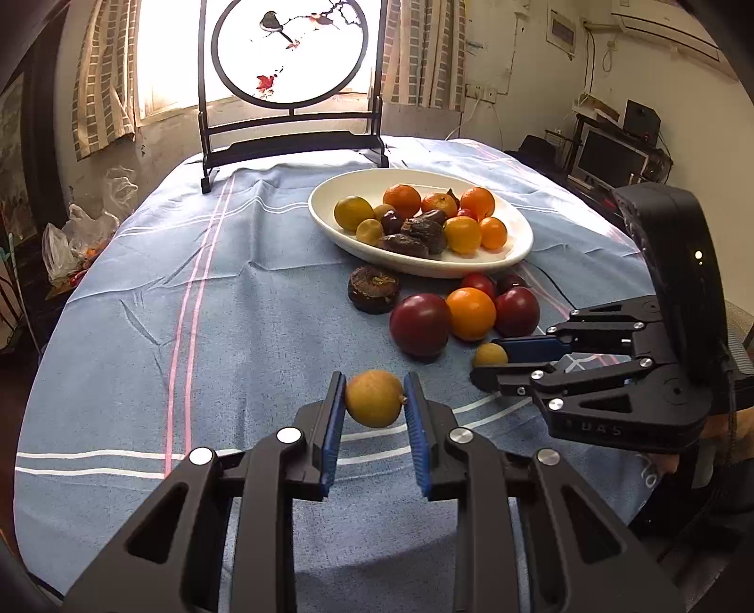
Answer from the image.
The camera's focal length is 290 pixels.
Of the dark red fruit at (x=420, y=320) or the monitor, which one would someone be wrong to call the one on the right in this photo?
The dark red fruit.

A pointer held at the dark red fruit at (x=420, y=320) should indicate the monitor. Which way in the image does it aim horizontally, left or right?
Right.

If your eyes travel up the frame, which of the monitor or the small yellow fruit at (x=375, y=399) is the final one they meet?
The monitor.

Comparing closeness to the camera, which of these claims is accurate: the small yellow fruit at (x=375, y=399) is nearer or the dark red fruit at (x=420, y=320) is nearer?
The small yellow fruit is nearer.

